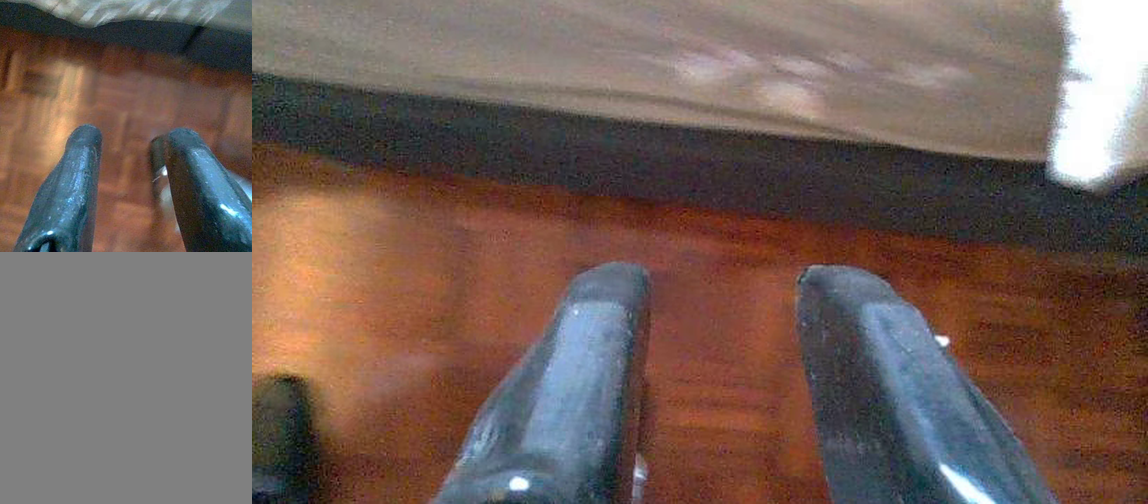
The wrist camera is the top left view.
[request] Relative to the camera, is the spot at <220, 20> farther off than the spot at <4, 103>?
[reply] No
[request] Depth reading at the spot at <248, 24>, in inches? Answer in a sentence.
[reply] Relative to the camera, the spot at <248, 24> sits at a depth of 15.5 inches.
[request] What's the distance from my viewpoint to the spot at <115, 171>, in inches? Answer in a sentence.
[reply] Measured from the camera, the spot at <115, 171> is 27.5 inches away.
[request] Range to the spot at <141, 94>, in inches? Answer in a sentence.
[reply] The spot at <141, 94> has a depth from the camera of 27.5 inches.
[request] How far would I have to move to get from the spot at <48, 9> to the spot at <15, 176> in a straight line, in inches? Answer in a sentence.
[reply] The straight-line distance between the spot at <48, 9> and the spot at <15, 176> is 22.3 inches.
